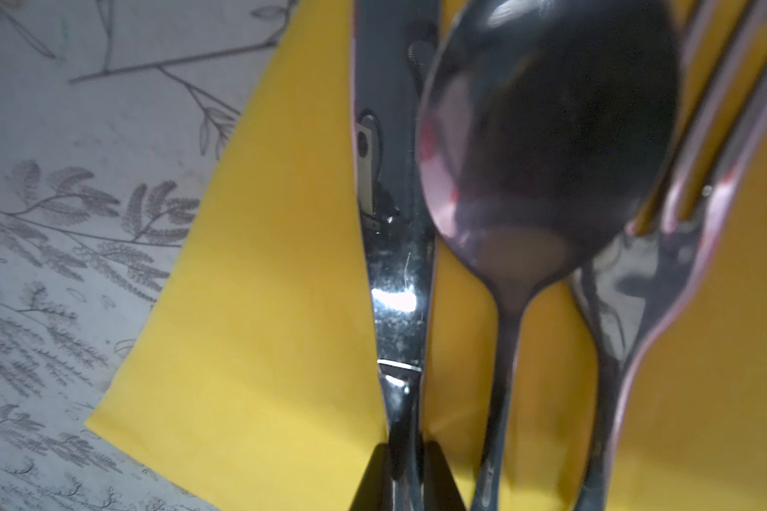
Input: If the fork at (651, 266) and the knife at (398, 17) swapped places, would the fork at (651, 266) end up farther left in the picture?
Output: Yes
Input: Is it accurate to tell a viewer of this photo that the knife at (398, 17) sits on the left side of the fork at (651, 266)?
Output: Yes
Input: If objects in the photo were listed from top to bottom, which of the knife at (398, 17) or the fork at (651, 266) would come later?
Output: The fork
